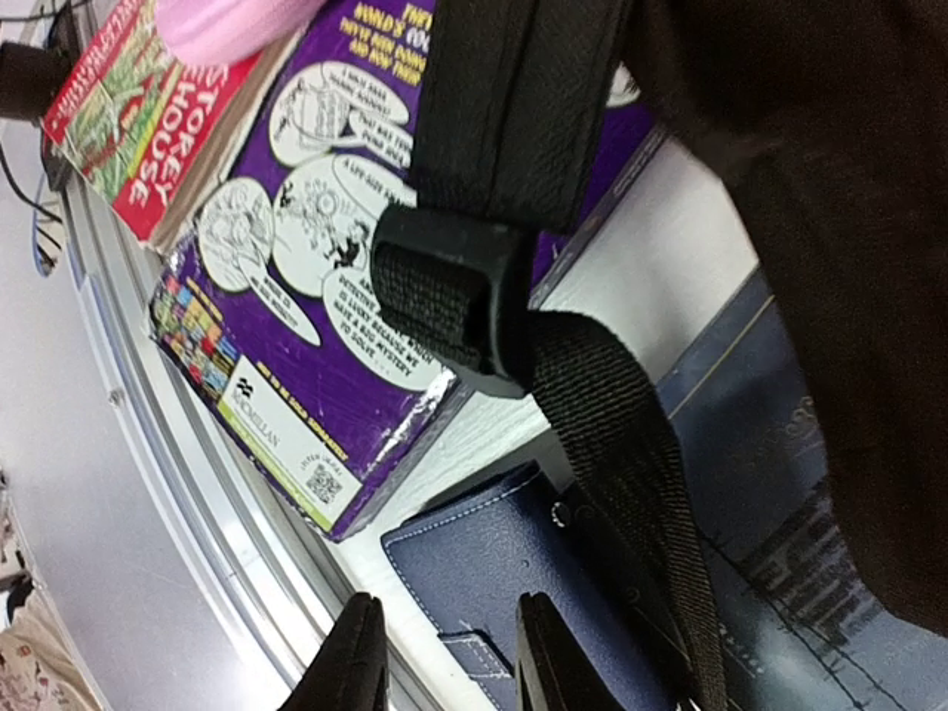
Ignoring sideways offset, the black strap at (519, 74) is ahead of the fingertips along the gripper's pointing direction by 0.6 in.
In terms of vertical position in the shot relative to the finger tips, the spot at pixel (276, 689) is further down.
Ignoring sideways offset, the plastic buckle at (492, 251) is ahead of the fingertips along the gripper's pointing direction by 0.4 in.
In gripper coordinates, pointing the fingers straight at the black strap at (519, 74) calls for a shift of 0.2 in right and 3.7 in up.
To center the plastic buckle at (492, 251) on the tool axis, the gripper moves 0.1 in right and 2.7 in up.
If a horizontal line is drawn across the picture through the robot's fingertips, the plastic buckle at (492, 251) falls above it.
